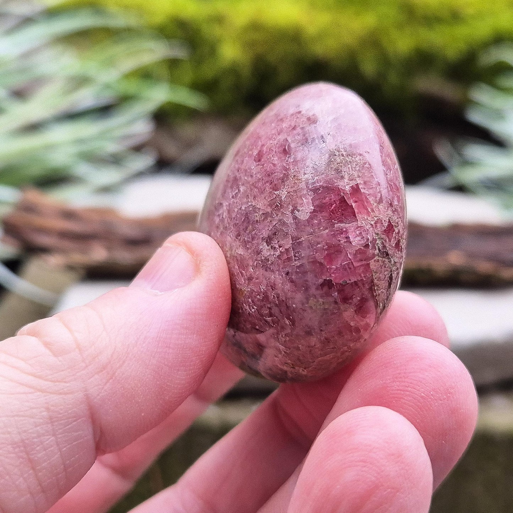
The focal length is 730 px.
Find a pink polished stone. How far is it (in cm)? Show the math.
Position in the image: (306, 233)
Edges: (292, 380), (323, 83)
Apparent size = sqrt((323 - 292)**2 + (380 - 83)**2) = 299 px
True size ~ 4.7 cm
Distance = focal length * true size / apparent size = 730 * 4.7 / 299 = 11.5 cm
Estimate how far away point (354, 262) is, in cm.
11.2
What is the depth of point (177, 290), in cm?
11.5
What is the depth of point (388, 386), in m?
0.114
